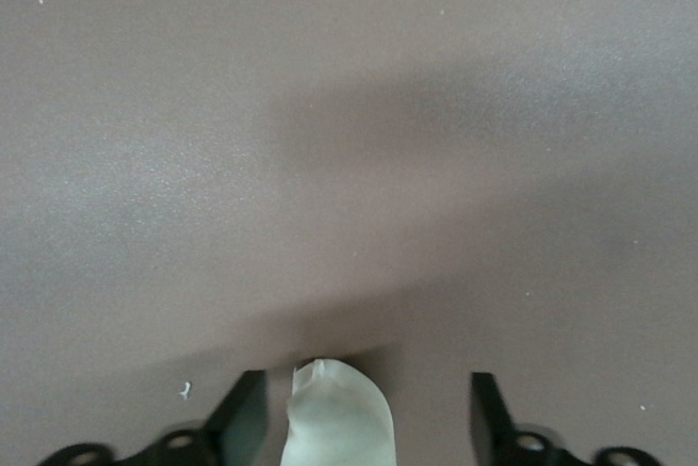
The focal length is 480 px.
How far sideways, vertically and forward or back is the bun at (334, 448) from the tool tip? (Unit: cm)
Answer: left by 1.0 cm, down by 0.8 cm and back by 1.1 cm
